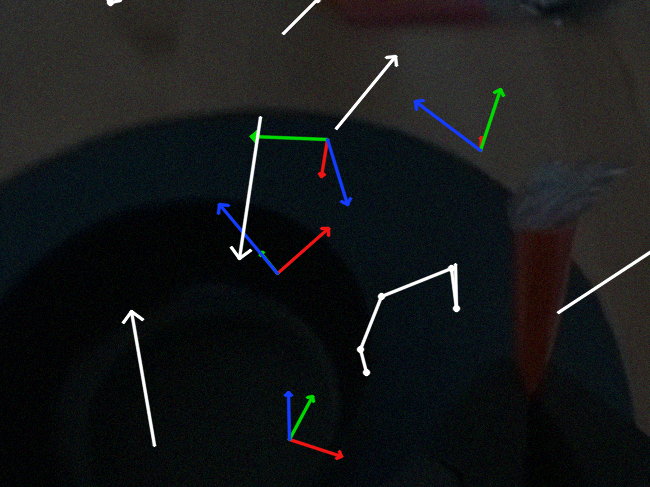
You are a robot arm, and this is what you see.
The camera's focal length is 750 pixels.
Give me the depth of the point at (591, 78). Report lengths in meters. Looks like 0.508 meters.
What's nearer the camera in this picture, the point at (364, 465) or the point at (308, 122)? The point at (364, 465) sits closer.
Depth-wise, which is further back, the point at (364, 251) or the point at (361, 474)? The point at (364, 251) is deeper.
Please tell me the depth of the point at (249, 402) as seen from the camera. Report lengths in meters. Approximately 0.361 meters.
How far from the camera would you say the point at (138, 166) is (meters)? Around 0.483 meters.
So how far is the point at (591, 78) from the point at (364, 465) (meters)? Estimated: 0.325 meters.
